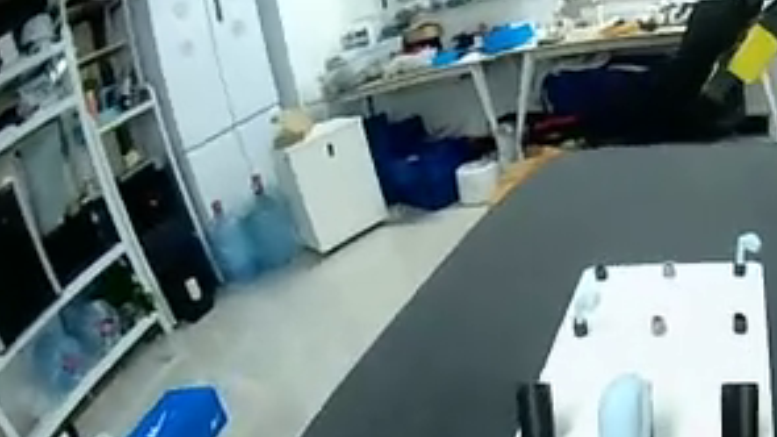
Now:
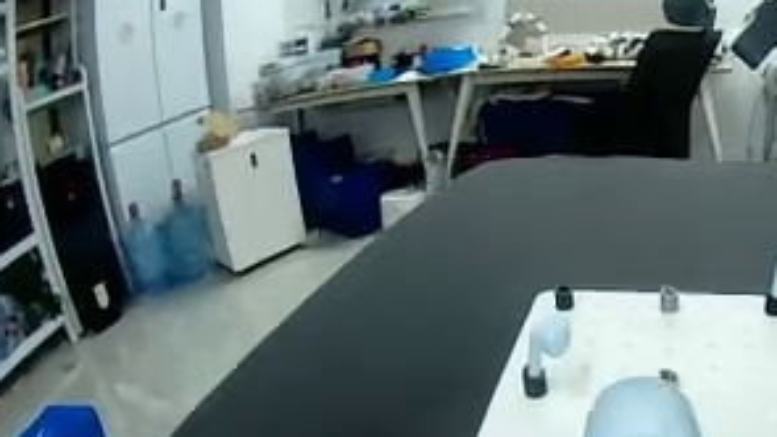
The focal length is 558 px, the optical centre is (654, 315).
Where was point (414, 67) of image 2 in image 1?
[476, 47]
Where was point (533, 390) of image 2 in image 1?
[579, 332]
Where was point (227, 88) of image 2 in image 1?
[295, 83]
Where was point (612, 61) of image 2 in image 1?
[664, 28]
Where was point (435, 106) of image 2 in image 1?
[500, 81]
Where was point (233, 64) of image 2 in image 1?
[297, 61]
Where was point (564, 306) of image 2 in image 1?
[601, 278]
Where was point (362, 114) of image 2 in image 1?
[430, 94]
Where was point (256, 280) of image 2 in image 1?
[344, 258]
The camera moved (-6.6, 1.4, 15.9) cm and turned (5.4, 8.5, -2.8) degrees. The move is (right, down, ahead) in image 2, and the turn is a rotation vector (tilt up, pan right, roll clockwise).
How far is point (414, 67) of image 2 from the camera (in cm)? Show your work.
In image 1: (476, 47)
Lens distortion: too large to triangulate
Depth: about 256.4 cm
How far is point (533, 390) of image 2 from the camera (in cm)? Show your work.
In image 1: (579, 332)
Lens distortion: small
Corrected for the turn = (579, 332) rotated by (-5.4, -8.5, 2.8) degrees = (489, 381)
Parallax in x = 489 - 533 = -44 px
Pixels from centre = 489 - 654 = -165 px
Depth = (focal length * move right - pixels from centre * move ahead) / parallax = (558 * (-6.6) - (-165) * 15.9) / (-44) = (-3682.8 - (-2623.5)) / (-44) = -1059.3 / (-44) = 24.1 cm
